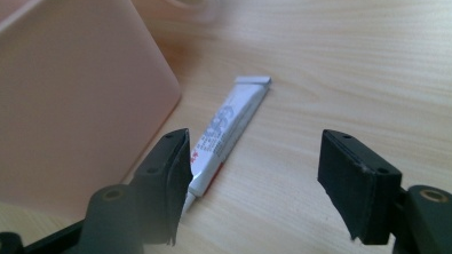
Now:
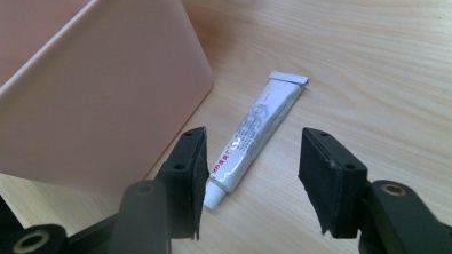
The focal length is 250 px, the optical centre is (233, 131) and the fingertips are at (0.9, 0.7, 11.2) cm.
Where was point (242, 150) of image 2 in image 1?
[209, 150]
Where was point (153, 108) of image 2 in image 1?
[115, 116]
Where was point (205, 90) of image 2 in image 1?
[172, 102]
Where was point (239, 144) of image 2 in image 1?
[206, 145]
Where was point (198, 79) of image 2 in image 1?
[164, 89]
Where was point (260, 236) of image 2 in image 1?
[235, 240]
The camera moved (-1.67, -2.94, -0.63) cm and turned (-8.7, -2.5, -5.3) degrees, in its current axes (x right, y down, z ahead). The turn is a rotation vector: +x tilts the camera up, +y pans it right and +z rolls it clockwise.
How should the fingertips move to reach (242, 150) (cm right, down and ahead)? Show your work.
Match in image 1: (209, 150)
Lens distortion: small
With the camera's turn undone = (209, 150) rotated by (8.7, 2.5, 5.3) degrees = (220, 110)
Parallax in y = 110 − 150 = -40 px
Pixels from centre = 110 − 131 = -21 px
Depth = (focal length × move down − pixels from centre × move ahead) ÷ parallax = (250 × (-2.94) − (-21) × (-0.63)) ÷ (-40) = (-735 − 13.23) ÷ (-40) = -748.23 ÷ (-40) = 18.7 cm
Right of the camera = (x − centre x) × depth ÷ focal length = (242 − 233) × 18.7 ÷ 250 = 0.7 cm
Down from the camera = (y − centre y) × depth ÷ focal length = (150 − 131) × 18.7 ÷ 250 = 1.4 cm
From the fingertips = (right, down, depth) − fingertips = (0.7, 1.4, 18.7) − (0.9, 0.7, 11.2) = (-0.2, 0.7, 7.5) cm
Is that point where the fingertips would close? no
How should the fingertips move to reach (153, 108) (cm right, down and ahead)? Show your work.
Match in image 1: (115, 116)
Lens distortion: small
With the camera's turn undone = (115, 116) rotated by (8.7, 2.5, 5.3) degrees = (129, 67)
Parallax in y = 67 − 108 = -41 px
Pixels from centre = 67 − 131 = -64 px
Depth = (focal length × move down − pixels from centre × move ahead) ÷ parallax = (250 × (-2.94) − (-64) × (-0.63)) ÷ (-41) = (-735 − 40.32) ÷ (-41) = -775.32 ÷ (-41) = 18.9 cm
Right of the camera = (x − centre x) × depth ÷ focal length = (153 − 233) × 18.9 ÷ 250 = -6.0 cm
Down from the camera = (y − centre y) × depth ÷ focal length = (108 − 131) × 18.9 ÷ 250 = -1.7 cm
From the fingertips = (right, down, depth) − fingertips = (-6.0, -1.7, 18.9) − (0.9, 0.7, 11.2) = (-6.9, -2.4, 7.7) cm
Is that point where the fingertips would close? no
